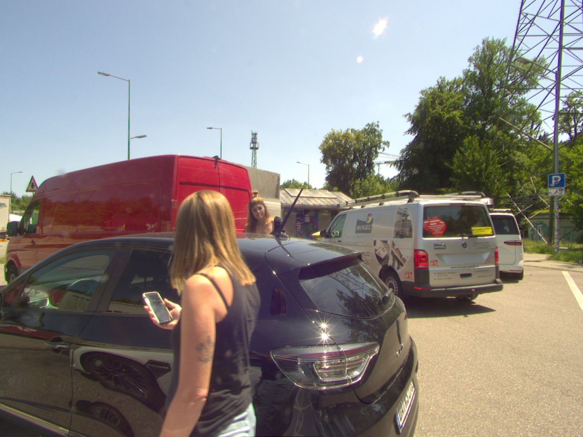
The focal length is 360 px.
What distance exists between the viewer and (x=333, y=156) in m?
62.5

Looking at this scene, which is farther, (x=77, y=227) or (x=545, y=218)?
(x=545, y=218)

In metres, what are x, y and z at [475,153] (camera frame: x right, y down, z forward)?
(16.21, -5.47, 32.09)

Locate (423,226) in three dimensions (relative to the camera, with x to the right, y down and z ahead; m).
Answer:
(2.24, 0.13, 6.17)

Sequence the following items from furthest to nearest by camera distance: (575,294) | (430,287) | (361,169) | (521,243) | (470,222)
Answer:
(361,169) → (521,243) → (575,294) → (470,222) → (430,287)

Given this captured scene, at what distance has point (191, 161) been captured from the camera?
5.15 m

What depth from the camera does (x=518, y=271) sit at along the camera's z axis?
979 cm

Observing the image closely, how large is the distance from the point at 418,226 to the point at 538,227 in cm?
3988

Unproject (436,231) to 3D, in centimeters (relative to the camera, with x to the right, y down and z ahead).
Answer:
(245, 22, 613)

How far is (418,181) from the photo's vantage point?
5086 cm

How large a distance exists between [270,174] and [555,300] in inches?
266

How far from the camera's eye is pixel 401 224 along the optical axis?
6.71 metres

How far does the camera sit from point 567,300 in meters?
7.44

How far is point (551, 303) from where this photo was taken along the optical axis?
7.13 meters

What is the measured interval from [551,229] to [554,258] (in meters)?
18.9

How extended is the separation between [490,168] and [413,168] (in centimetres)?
1978

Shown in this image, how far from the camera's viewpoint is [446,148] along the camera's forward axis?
50.9m

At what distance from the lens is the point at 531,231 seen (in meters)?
39.4

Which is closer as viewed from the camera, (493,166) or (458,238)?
(458,238)

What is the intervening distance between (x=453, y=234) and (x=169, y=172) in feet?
18.0

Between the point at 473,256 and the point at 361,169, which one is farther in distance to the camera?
the point at 361,169

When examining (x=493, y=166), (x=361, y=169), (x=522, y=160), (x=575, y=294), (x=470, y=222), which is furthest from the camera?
(x=361, y=169)

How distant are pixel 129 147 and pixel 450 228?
2619cm
